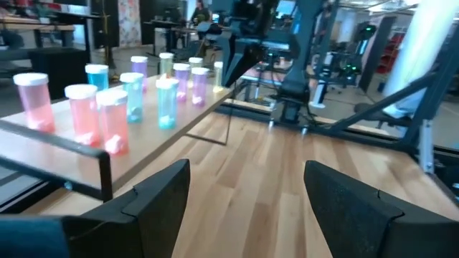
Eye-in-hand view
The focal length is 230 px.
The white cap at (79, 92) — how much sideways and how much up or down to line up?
left: 6.1 inches, then up: 0.6 inches
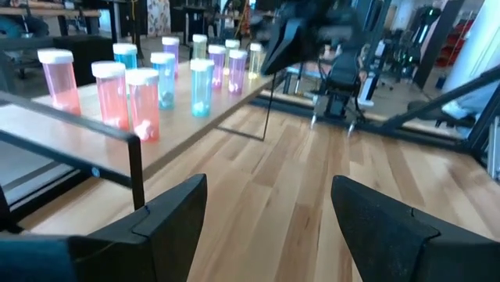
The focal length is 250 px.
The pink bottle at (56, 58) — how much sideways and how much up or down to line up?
left: 7.4 inches, then up: 2.0 inches
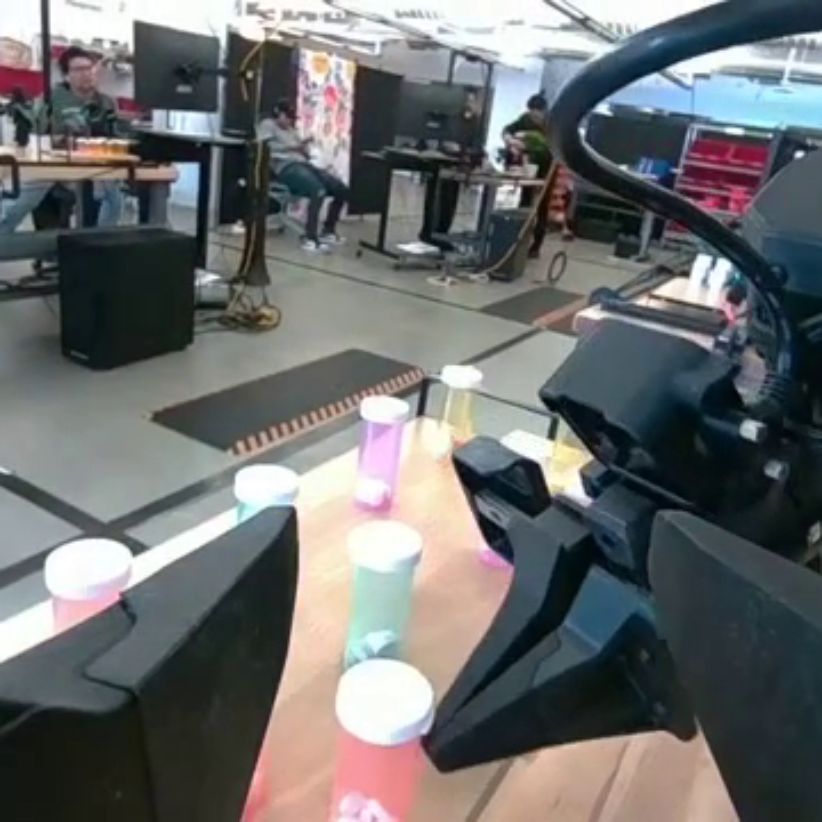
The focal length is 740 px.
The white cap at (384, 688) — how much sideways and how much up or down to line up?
left: 0.8 inches, then down: 3.3 inches
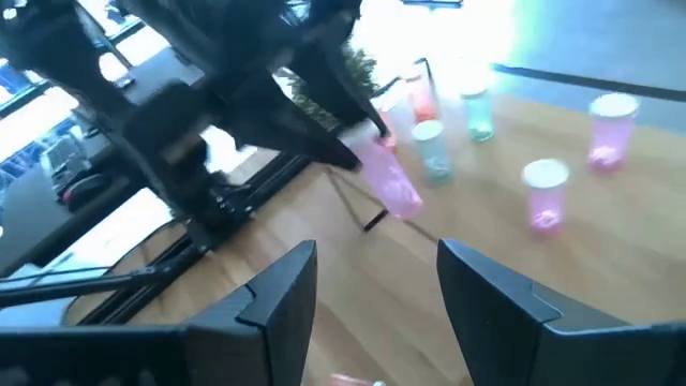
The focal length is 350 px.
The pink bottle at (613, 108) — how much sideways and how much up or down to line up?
right: 7.2 inches, then up: 1.0 inches
